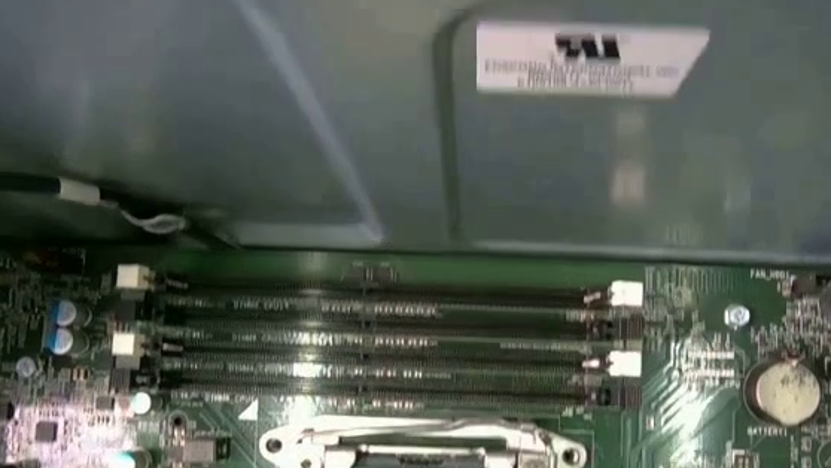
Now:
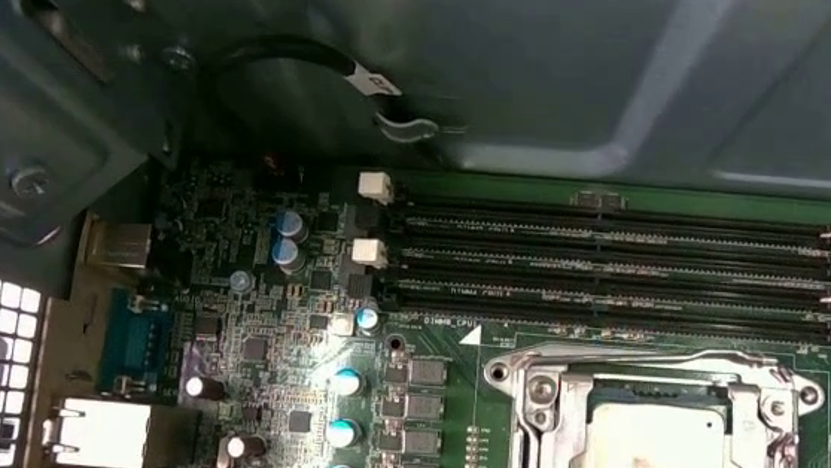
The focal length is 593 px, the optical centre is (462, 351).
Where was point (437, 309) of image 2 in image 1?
[217, 385]
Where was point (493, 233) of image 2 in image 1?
[267, 311]
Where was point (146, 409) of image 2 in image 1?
out of view
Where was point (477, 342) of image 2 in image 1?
[254, 416]
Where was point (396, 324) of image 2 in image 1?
[178, 402]
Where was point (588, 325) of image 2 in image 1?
[360, 396]
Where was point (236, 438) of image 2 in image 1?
out of view
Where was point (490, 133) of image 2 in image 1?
[248, 218]
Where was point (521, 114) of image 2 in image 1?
[261, 206]
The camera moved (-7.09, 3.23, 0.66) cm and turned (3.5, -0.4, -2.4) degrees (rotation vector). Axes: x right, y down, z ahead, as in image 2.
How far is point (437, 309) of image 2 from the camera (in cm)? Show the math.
In image 1: (217, 385)
Lens distortion: small
Without the rotation = (217, 385) rotated by (-3.5, 0.4, 2.4) degrees = (219, 411)
Disparity in x = 219 − 437 = -218 px
Pixels from centre = 219 − 462 = -243 px
Depth = (focal length × move right − pixels from centre × move ahead) / disparity = (593 × (-7.09) − (-243) × 0.66) / (-218) = (-4204.37 − (-160.38)) / (-218) = -4043.99 / (-218) = 18.6 cm
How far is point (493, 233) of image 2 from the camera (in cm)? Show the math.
In image 1: (267, 311)
Lens distortion: small
Without the rotation = (267, 311) rotated by (-3.5, 0.4, 2.4) degrees = (273, 339)
Disparity in x = 273 − 493 = -220 px
Pixels from centre = 273 − 462 = -189 px
Depth = (focal length × move right − pixels from centre × move ahead) / disparity = (593 × (-7.09) − (-189) × 0.66) / (-220) = (-4204.37 − (-124.74)) / (-220) = -4079.63 / (-220) = 18.5 cm
